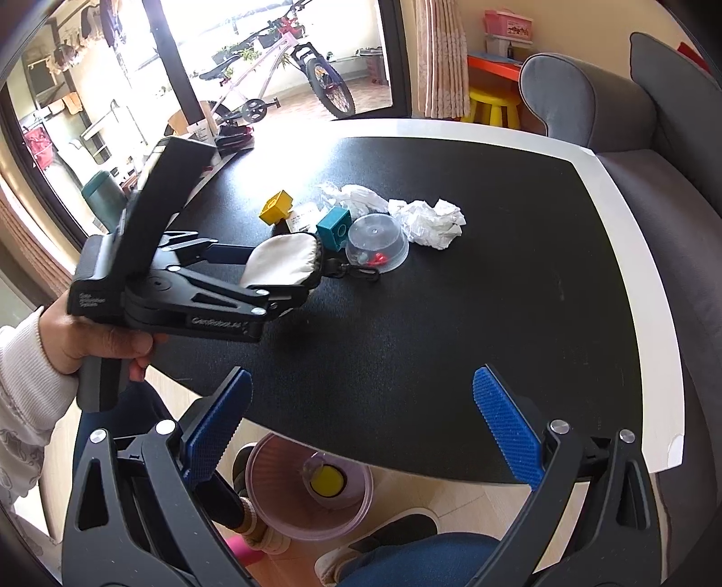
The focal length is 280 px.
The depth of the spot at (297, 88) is 218cm.
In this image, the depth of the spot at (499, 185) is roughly 30cm.
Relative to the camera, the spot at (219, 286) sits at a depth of 16cm.
